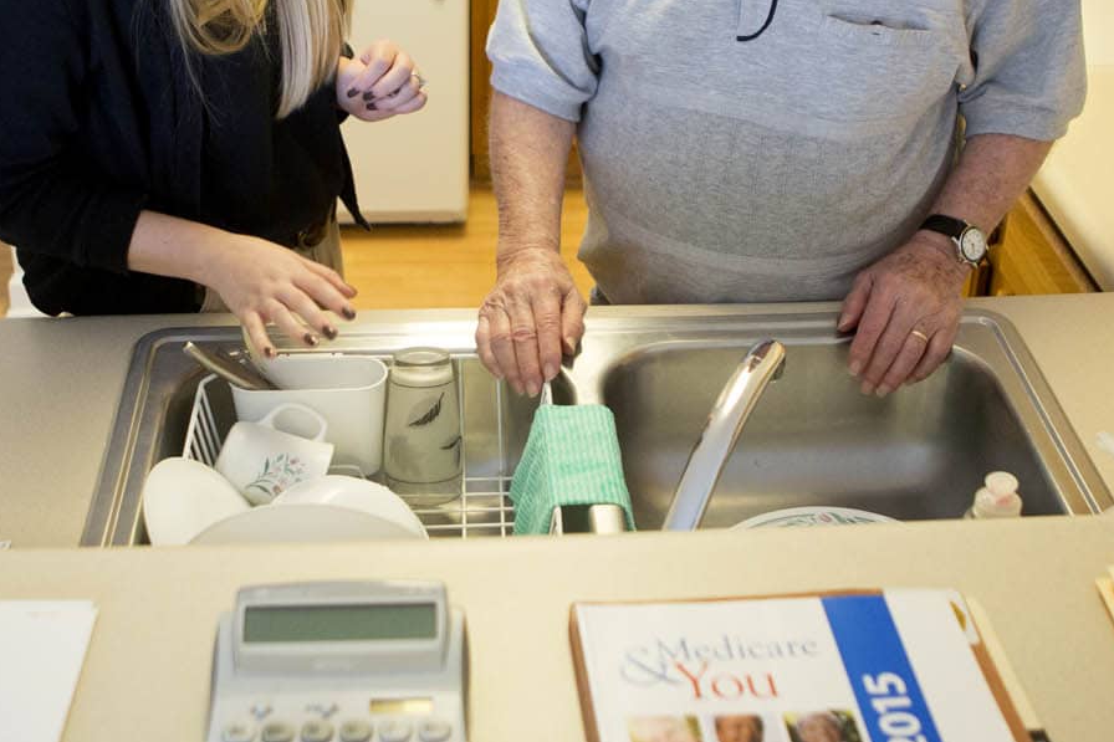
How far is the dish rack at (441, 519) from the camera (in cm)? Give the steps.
Opposite edges: (182, 454), (498, 440)
Real span ~ 27.5 cm
Span in the image = sqrt((498 - 182)**2 + (454 - 440)**2) = 316 px
Focal length ~ 1540 px
Depth = focal length * real span / span in the image = 1540 * 27.5 / 316 = 134.0 cm
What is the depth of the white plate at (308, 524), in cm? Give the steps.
Opposite edges: (196, 537), (424, 533)
Real span ~ 15.7 cm
Span in the image = sqrt((424 - 196)**2 + (537 - 533)**2) = 228 px
Depth = focal length * real span / span in the image = 1540 * 15.7 / 228 = 106.0 cm
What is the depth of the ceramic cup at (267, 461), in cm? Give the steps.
Opposite edges: (220, 474), (325, 423)
Real span ~ 9.4 cm
Span in the image = sqrt((325 - 220)**2 + (474 - 423)**2) = 117 px
Depth = focal length * real span / span in the image = 1540 * 9.4 / 117 = 123.7 cm
